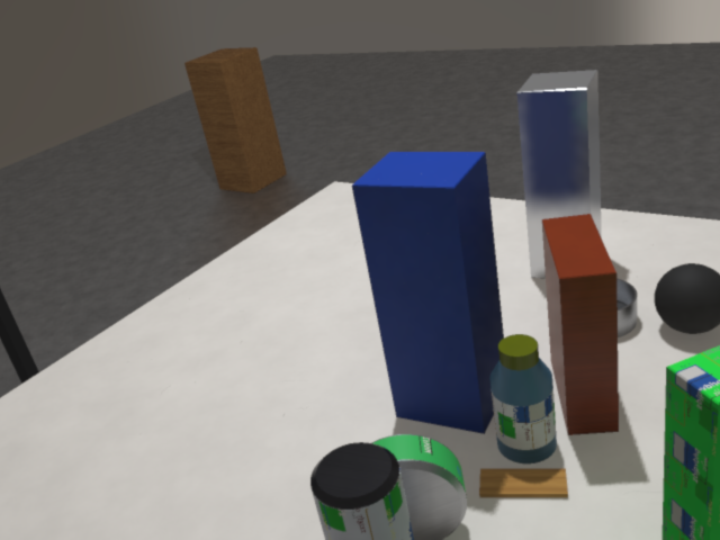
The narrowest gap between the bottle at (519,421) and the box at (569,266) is 1.0 centimetres.
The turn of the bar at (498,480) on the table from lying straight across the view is 10°.
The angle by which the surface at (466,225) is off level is 90°.
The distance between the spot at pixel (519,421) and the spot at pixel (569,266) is 12.7 centimetres.
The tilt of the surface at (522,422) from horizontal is 90°.
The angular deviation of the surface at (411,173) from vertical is 90°.
